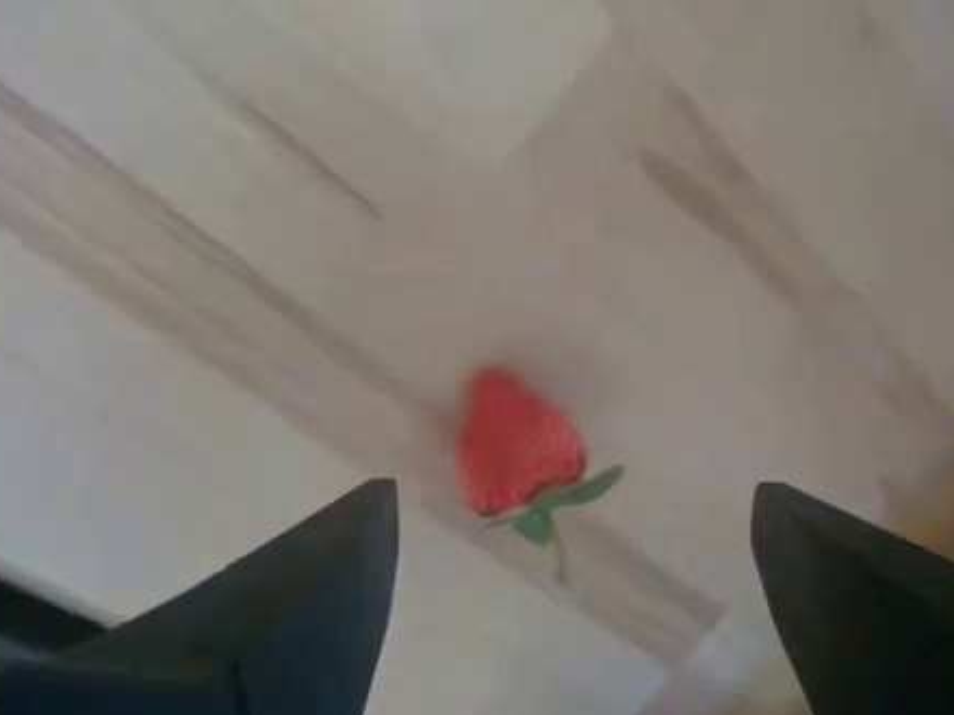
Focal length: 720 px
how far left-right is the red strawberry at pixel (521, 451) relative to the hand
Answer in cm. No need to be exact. left: 1 centimetre
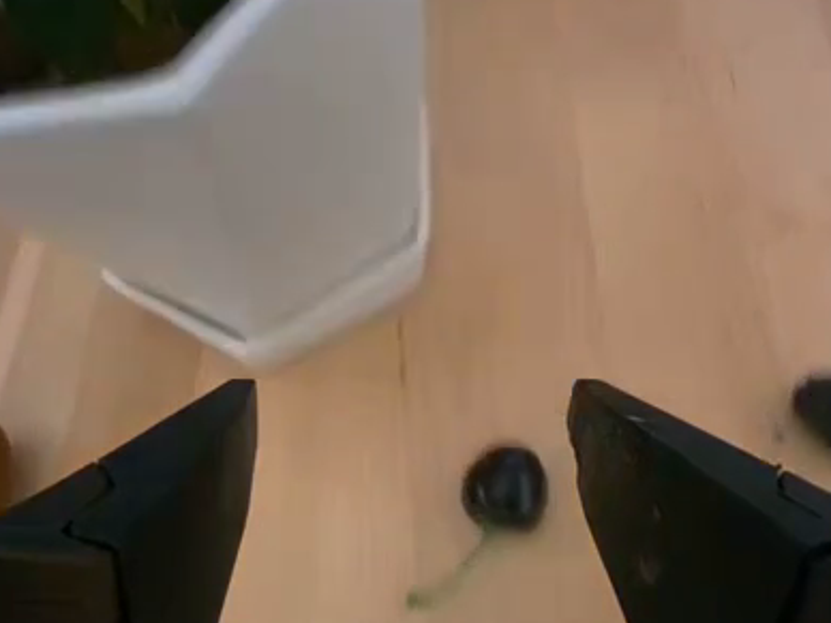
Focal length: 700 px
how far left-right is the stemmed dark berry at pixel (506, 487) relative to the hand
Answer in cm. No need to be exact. right: 3 centimetres
